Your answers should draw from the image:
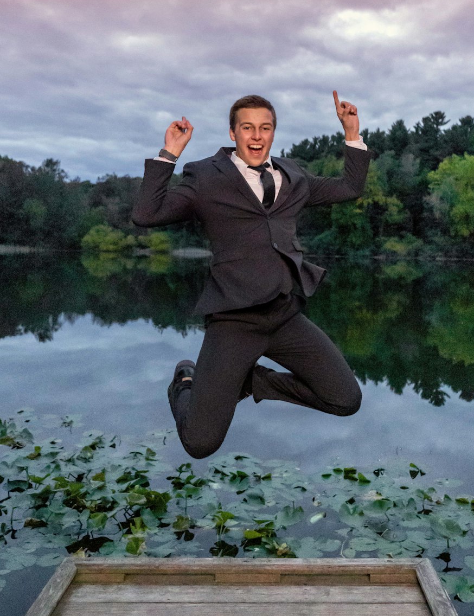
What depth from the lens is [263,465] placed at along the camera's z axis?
5199 mm

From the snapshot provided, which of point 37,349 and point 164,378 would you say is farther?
point 37,349

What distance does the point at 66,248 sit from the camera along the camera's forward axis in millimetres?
57039

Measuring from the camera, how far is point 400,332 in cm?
1260

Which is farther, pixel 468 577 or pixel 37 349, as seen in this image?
pixel 37 349

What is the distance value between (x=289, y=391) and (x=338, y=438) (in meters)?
2.73

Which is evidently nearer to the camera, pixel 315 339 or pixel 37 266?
pixel 315 339

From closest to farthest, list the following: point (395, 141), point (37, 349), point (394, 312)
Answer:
1. point (37, 349)
2. point (394, 312)
3. point (395, 141)

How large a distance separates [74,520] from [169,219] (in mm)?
2002

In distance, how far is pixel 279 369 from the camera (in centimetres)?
883

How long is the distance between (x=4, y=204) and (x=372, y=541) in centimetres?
5210

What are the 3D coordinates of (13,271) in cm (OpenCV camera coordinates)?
(-986, -162, 2880)

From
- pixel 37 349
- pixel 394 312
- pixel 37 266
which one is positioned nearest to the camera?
pixel 37 349

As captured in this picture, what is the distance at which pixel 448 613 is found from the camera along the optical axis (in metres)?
2.67

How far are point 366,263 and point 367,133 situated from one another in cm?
2430

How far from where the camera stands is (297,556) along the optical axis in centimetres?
364

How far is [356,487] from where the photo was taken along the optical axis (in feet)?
15.3

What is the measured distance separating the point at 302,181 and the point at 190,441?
1.57m

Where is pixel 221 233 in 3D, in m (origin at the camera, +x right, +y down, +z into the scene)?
(-0.08, -0.40, 3.48)

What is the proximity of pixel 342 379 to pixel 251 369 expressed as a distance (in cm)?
58

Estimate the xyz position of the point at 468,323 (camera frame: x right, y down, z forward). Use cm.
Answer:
(482, 33, 1347)

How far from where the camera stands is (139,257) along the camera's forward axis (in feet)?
149

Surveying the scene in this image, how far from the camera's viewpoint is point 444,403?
7.74 meters
